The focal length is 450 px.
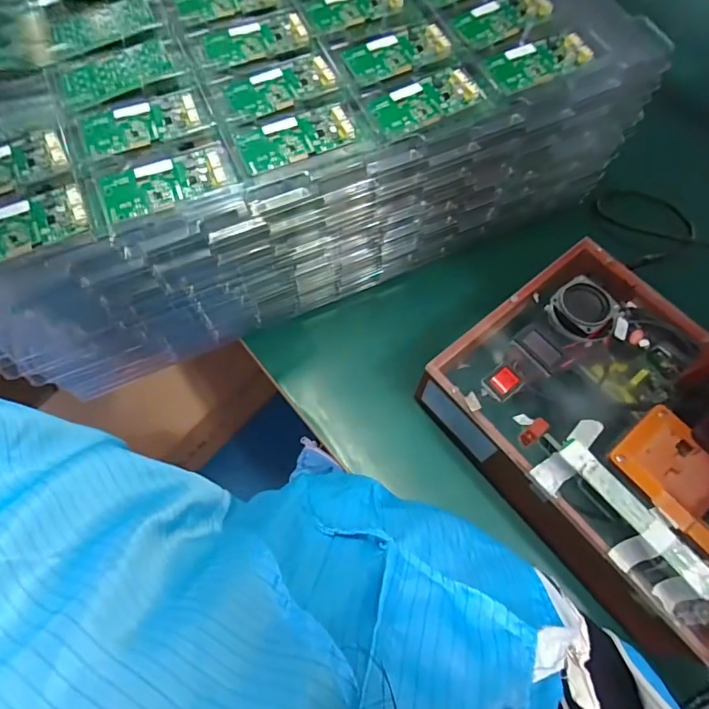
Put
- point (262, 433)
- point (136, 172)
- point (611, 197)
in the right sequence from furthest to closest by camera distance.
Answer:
1. point (262, 433)
2. point (611, 197)
3. point (136, 172)

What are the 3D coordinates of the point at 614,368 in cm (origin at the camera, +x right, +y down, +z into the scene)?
(27.7, 1.5, 48.4)

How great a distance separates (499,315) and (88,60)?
0.448 m

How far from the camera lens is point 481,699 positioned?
156 mm

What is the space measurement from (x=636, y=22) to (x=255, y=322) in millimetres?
467

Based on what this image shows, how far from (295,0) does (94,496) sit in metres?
0.482

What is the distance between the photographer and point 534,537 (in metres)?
0.454

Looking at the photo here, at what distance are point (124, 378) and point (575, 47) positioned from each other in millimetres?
547

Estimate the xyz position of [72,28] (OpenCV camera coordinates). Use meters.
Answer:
(-0.265, -0.306, 0.425)

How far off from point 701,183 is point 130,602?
3.636 feet

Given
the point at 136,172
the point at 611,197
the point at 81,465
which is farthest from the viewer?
the point at 611,197

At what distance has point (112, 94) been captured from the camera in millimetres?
396

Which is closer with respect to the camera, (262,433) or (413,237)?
(413,237)

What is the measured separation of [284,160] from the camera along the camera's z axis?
0.374m

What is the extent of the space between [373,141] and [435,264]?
0.739 ft

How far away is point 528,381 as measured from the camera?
44.3 cm

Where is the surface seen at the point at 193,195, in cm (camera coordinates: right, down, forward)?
(-12.7, -12.6, 35.9)

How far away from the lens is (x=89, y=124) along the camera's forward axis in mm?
382

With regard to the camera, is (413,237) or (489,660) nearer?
(489,660)

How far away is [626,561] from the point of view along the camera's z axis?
35.7cm

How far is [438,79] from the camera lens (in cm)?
40.8

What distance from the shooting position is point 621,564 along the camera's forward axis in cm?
35.9
